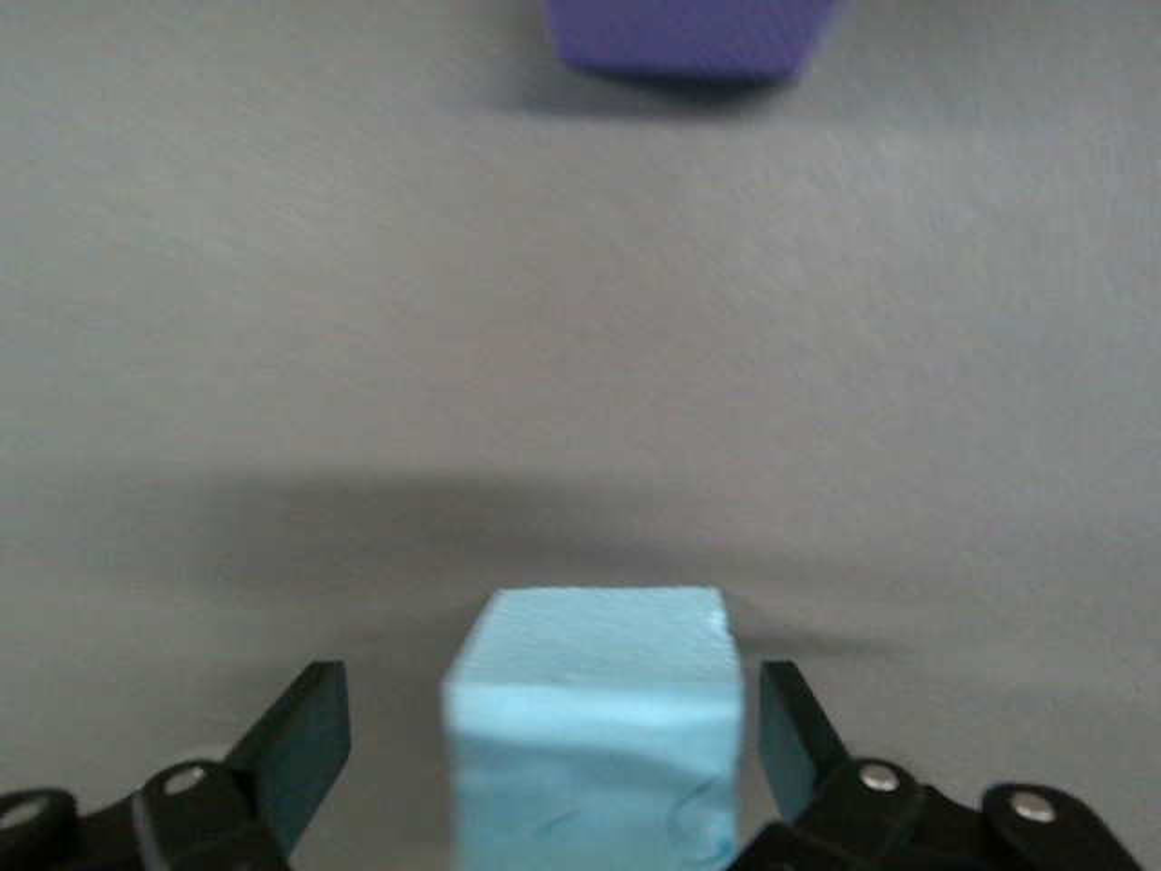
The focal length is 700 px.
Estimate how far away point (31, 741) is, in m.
0.209
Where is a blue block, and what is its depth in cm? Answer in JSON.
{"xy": [599, 728], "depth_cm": 13.7}
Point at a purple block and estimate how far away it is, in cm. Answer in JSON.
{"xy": [690, 37], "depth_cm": 16.2}
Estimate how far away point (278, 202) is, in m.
0.189
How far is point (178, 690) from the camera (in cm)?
20.4
